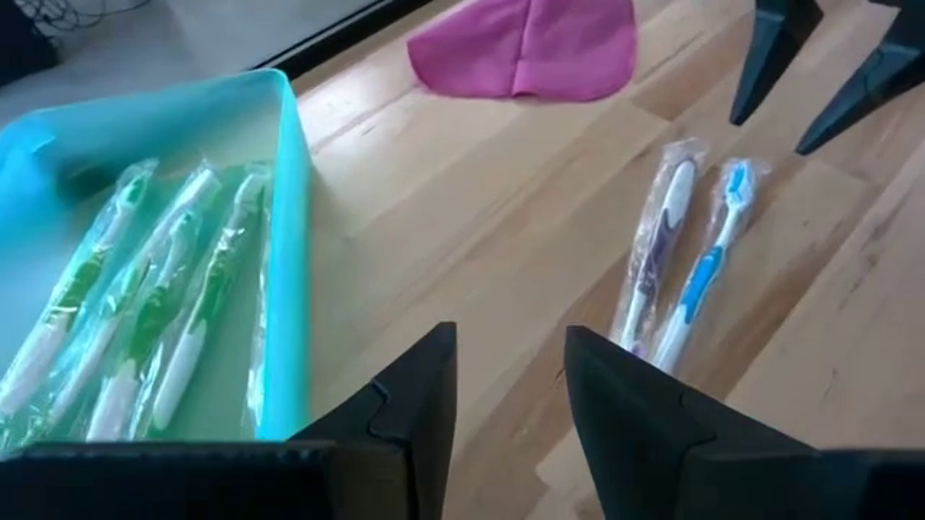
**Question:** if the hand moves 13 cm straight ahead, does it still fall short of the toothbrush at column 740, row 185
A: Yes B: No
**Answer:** A

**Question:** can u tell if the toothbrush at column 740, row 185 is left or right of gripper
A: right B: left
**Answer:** A

